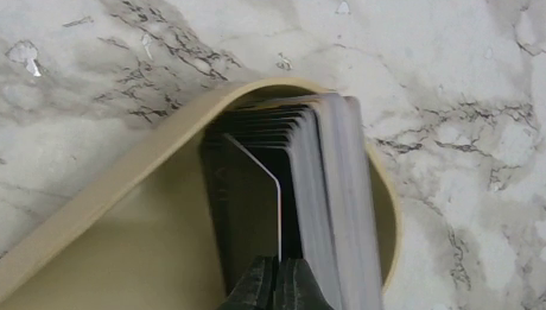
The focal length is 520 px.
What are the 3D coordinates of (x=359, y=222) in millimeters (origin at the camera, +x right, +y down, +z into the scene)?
(29, 23, 169)

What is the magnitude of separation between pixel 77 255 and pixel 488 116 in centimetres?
22.9

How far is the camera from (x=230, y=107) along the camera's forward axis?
0.20 metres

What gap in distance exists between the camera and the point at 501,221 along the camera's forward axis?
11.92 inches

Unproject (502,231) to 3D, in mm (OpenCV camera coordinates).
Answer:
(141, 46, 304)

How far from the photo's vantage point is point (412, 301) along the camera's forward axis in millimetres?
269

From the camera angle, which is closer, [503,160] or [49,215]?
[49,215]

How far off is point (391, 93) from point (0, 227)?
177mm

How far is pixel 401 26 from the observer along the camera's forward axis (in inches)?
10.06

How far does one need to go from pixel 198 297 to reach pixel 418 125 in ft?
0.46

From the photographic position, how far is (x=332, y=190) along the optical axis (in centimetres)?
16.3

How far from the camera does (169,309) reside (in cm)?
19.9

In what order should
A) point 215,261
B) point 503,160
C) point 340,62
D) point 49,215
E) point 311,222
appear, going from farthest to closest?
point 503,160 > point 340,62 > point 215,261 > point 49,215 > point 311,222

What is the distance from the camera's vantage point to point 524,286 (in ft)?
1.05

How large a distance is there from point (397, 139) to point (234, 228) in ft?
0.36

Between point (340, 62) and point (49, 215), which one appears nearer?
point (49, 215)

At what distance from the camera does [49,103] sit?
179 millimetres

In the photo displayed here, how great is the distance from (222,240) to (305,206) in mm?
54

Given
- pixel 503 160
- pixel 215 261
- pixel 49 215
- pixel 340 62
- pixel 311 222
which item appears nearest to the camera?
pixel 311 222

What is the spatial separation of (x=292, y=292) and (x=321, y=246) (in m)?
0.05

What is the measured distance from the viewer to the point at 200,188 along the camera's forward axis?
0.20 metres

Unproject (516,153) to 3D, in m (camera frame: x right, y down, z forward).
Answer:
(0.149, -0.001, 0.307)

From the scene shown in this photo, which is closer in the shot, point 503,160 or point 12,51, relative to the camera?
point 12,51
